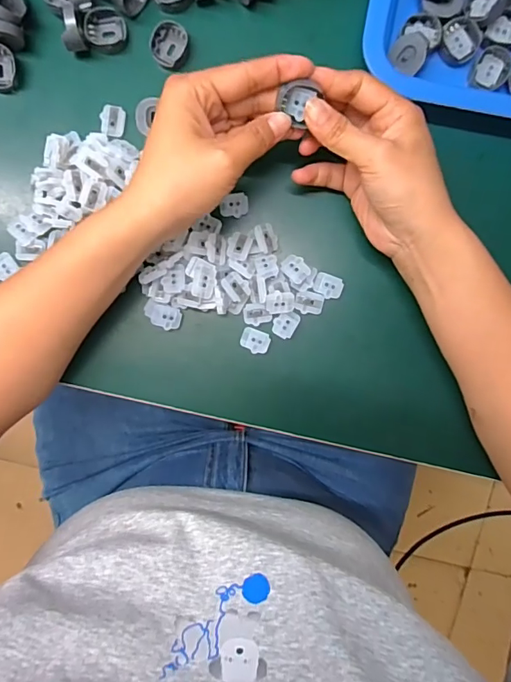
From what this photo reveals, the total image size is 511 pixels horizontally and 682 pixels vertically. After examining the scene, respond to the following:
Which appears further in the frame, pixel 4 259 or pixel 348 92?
pixel 4 259

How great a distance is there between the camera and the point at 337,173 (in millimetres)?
325

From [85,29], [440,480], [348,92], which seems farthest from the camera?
[440,480]

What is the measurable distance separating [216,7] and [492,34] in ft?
0.664

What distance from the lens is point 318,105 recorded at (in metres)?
0.274

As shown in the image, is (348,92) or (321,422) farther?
(321,422)

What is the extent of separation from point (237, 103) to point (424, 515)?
1087 mm

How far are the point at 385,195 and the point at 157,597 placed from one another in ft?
0.868

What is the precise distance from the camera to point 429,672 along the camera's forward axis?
201 millimetres

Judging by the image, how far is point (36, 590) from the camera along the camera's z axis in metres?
0.222

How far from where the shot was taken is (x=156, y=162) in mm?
263

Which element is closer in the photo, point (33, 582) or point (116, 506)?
point (33, 582)

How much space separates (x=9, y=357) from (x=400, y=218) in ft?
0.851

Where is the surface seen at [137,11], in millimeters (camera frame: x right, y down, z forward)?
(-87, -242, 334)

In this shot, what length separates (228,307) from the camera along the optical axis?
34.7cm

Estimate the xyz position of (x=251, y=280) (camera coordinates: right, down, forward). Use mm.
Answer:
(-3, -45, 339)

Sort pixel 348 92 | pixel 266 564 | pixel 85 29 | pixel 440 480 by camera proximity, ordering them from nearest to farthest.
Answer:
pixel 266 564 → pixel 348 92 → pixel 85 29 → pixel 440 480

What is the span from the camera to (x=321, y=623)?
0.709ft

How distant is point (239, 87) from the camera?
0.872ft

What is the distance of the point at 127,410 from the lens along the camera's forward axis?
1.582ft

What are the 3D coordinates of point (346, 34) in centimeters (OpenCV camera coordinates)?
(6.8, -22.7, 33.8)

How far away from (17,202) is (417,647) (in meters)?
0.378

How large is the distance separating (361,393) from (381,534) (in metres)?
0.237
